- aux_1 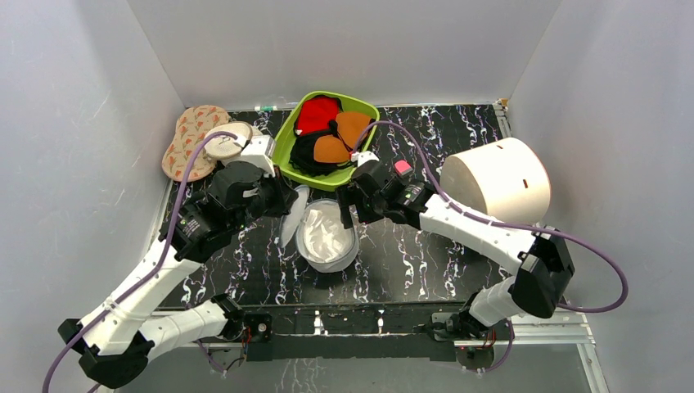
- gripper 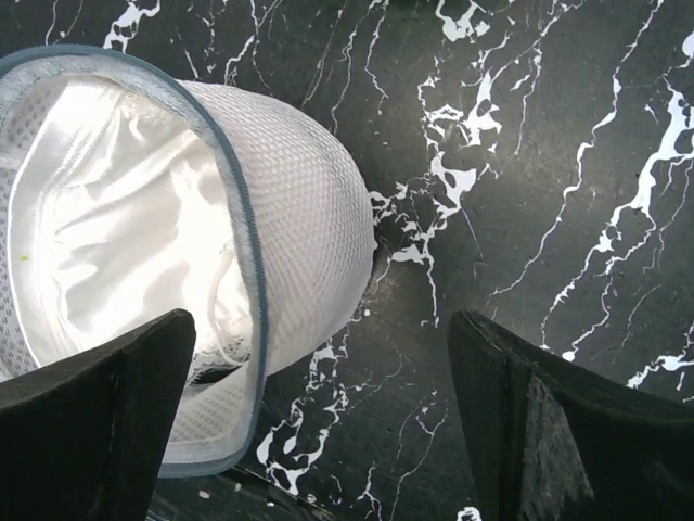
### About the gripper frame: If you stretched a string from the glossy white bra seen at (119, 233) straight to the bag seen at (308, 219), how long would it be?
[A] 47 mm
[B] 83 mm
B

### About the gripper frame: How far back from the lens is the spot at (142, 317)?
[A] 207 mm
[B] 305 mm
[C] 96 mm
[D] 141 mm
A

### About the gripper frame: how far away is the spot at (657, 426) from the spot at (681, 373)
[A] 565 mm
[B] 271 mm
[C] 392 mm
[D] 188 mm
B

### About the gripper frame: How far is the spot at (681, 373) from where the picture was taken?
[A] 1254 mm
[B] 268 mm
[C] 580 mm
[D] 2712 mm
B

